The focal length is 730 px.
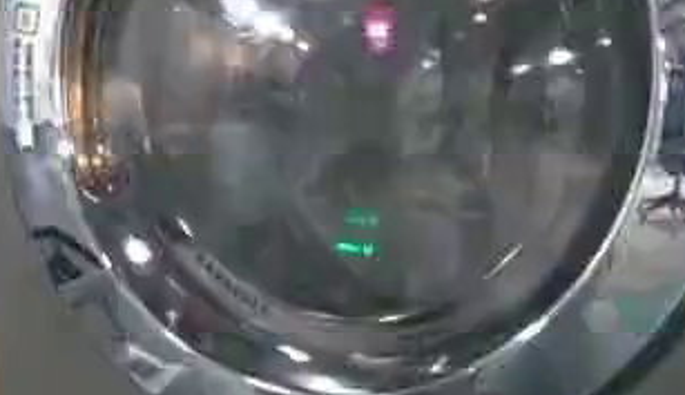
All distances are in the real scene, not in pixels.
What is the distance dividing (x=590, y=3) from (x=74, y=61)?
0.382m

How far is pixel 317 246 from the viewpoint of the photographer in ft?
1.941

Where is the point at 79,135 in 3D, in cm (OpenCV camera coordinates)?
(-20.8, -4.8, 57.5)

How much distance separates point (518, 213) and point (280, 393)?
22.2 cm

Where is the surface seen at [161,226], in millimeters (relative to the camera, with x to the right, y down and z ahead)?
(-151, 25, 606)

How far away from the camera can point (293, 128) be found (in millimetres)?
594

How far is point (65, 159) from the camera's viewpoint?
0.567m

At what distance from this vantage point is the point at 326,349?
22.35 inches

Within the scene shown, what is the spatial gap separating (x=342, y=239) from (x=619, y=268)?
21.0 centimetres

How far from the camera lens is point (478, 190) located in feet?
1.829

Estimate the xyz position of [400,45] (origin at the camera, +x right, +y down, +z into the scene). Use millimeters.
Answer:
(44, -114, 564)

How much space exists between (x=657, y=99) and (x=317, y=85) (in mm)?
249

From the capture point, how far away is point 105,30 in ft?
1.910

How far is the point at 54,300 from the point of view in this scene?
641 mm

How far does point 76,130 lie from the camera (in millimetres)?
574

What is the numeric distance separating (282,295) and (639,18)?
0.334 m

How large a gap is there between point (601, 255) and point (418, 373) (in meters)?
0.153

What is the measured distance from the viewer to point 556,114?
21.06 inches
